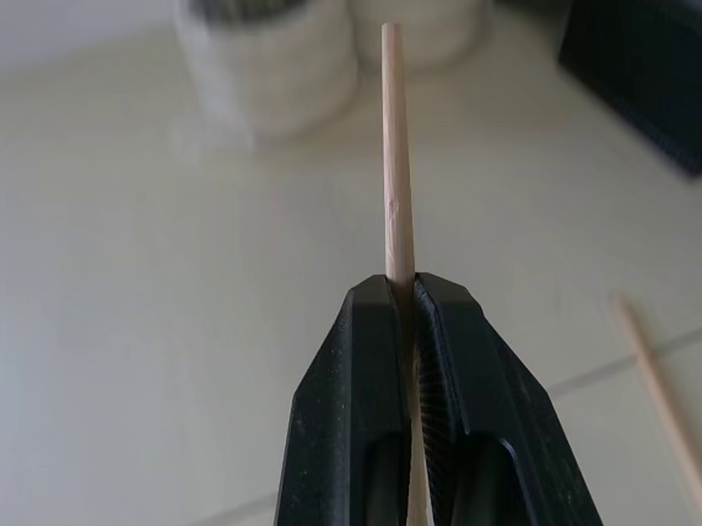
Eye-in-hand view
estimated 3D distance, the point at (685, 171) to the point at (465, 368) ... 280mm
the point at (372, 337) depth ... 70mm
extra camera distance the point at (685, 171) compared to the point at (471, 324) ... 201mm
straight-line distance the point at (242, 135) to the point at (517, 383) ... 297mm
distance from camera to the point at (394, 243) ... 97mm
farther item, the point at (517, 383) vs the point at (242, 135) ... The point at (242, 135)
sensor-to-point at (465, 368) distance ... 66mm
